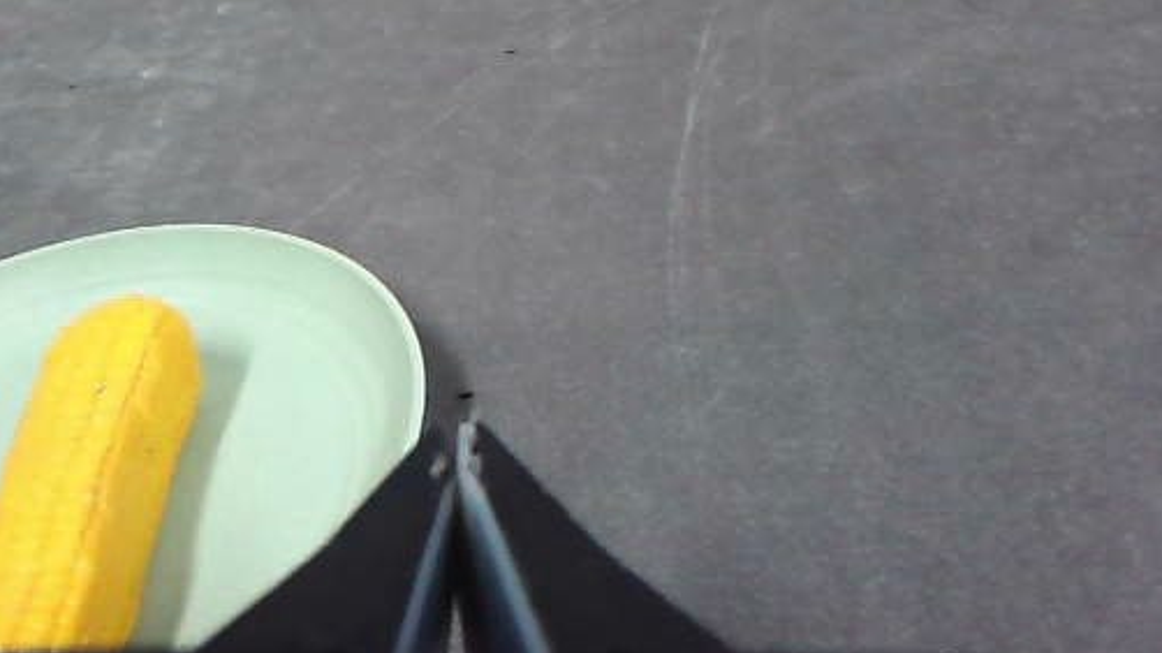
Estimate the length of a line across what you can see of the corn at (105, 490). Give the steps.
Real span ≈ 4.0 cm
Edges: (8, 460), (163, 508)
Span in the image = √((163 − 8)² + (508 − 460)²) = 162 px
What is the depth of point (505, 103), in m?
0.467
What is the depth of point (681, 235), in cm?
36.7
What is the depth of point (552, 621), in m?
0.084
